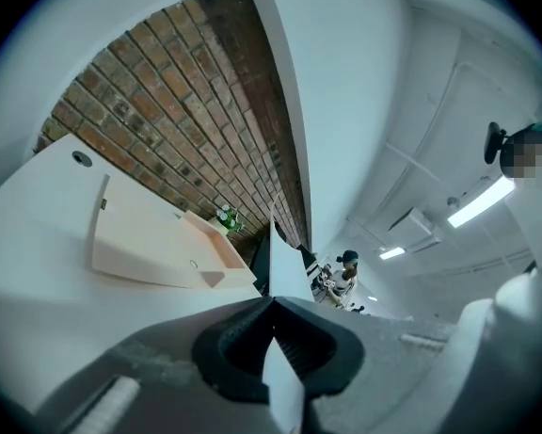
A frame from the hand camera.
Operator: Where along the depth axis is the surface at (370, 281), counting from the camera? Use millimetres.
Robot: 3920 millimetres
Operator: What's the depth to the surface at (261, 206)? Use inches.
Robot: 39.6 inches
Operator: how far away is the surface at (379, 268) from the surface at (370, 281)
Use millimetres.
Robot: 553 millimetres
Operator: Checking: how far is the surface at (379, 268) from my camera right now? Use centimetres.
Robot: 371.0 centimetres
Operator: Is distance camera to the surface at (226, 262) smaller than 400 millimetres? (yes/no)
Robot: No
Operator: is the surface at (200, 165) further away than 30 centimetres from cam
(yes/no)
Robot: Yes
